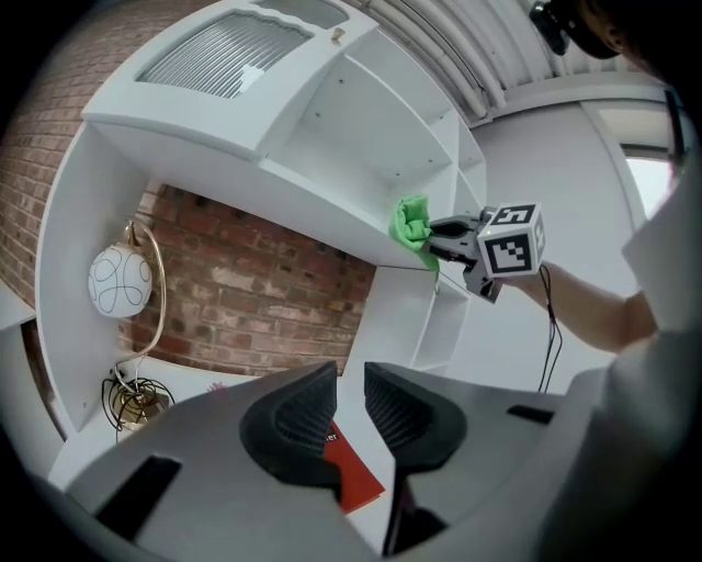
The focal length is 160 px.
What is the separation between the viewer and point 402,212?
252 mm

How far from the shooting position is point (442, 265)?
0.378 m

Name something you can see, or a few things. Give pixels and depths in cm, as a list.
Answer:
- brick wall [264, 276]: 45.2 cm
- cloth [414, 223]: 25.0 cm

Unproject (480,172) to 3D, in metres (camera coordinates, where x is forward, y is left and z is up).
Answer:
(0.562, -0.597, 0.495)

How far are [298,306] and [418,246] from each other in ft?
1.343

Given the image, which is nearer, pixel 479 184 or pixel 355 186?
pixel 355 186

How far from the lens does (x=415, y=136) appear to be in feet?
1.111

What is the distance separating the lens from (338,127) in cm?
37.3

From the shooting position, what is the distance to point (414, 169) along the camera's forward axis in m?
0.462

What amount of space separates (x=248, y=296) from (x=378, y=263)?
413 millimetres

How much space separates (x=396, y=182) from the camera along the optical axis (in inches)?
21.66

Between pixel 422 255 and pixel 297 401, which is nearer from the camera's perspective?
pixel 297 401

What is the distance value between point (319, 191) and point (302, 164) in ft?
0.992

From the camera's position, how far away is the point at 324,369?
9.0 cm

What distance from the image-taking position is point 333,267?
1.856 feet

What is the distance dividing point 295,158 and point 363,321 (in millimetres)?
536

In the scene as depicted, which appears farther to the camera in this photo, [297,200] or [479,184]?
[479,184]

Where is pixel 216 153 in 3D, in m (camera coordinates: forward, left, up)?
(0.132, 0.156, 0.149)
